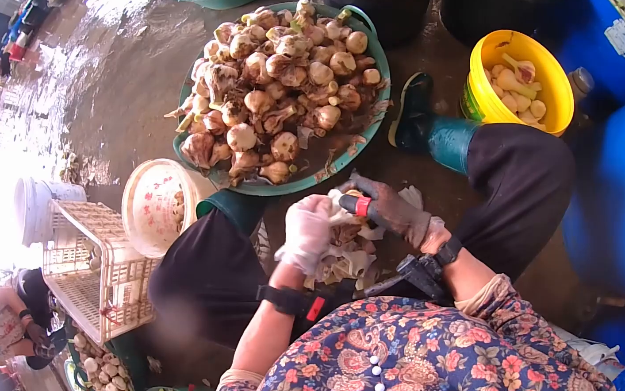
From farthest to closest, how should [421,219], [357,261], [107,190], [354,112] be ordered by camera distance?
[107,190] > [357,261] > [354,112] > [421,219]

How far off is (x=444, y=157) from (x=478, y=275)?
0.997 feet

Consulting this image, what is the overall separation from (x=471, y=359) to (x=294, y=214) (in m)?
0.307

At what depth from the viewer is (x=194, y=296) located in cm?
39.4

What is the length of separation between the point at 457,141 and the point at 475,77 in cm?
15.3

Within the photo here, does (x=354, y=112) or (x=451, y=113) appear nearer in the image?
(x=354, y=112)

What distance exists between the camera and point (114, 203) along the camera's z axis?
3.128ft

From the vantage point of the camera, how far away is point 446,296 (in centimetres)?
34.0

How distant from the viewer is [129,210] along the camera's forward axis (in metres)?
0.639

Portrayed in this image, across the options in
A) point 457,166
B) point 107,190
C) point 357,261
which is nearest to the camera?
point 457,166

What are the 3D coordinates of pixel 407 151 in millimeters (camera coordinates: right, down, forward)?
(254, -121, 699)

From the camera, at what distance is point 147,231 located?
2.215 ft

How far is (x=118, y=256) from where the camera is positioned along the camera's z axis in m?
0.625

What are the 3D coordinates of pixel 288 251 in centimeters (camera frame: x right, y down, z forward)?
(-3.3, 7.8, 37.5)

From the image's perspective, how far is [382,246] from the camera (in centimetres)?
68.5

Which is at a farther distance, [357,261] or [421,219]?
[357,261]

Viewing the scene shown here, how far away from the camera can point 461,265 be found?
31.7cm

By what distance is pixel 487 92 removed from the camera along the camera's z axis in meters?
0.448

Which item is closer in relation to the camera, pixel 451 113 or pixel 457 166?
pixel 457 166

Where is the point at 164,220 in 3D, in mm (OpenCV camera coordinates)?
(-463, 70, 766)

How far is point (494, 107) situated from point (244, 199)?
1.930 ft

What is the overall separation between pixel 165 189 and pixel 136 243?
0.213 m

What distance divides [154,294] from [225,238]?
17.1cm
